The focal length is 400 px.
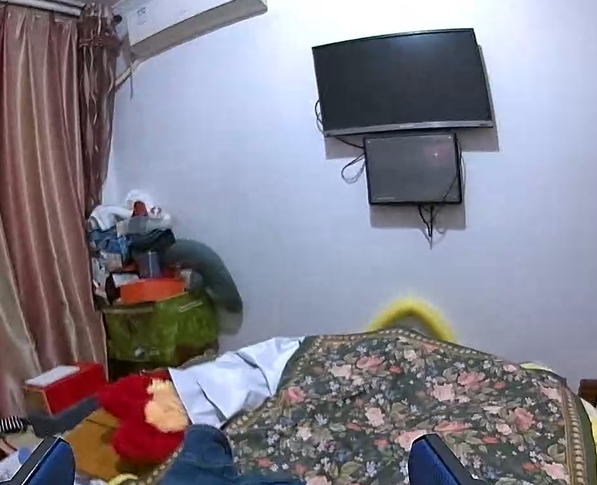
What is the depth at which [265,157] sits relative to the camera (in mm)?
1928

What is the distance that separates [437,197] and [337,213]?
0.471m

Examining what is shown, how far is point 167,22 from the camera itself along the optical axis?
1905 millimetres

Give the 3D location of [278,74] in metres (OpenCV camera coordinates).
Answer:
(-0.071, -0.841, 1.853)

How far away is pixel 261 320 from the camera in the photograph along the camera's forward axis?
203.0 cm

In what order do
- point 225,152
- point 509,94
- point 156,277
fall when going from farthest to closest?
point 225,152 > point 156,277 > point 509,94

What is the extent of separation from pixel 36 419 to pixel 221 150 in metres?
1.532

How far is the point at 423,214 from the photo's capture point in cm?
167.4

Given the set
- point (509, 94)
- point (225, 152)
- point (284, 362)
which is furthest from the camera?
point (225, 152)

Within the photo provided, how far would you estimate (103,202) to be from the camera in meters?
2.243

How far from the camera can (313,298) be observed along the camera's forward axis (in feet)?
6.277

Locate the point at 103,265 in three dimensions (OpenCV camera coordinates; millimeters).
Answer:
(-1026, 92, 1919)

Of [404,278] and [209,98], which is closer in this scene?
[404,278]

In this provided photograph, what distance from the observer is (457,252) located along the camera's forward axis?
1.630m

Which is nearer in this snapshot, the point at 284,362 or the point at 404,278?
the point at 284,362

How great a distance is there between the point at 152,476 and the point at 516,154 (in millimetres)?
1693

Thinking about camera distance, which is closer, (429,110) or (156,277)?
(429,110)

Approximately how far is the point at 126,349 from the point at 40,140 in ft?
3.973

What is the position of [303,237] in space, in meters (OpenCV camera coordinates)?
(0.027, -0.022, 1.902)

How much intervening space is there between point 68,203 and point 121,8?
1376mm

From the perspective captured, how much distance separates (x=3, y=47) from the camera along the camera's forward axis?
151.6cm

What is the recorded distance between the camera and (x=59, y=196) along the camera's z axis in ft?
5.891

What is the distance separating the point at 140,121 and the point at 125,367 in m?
1.448
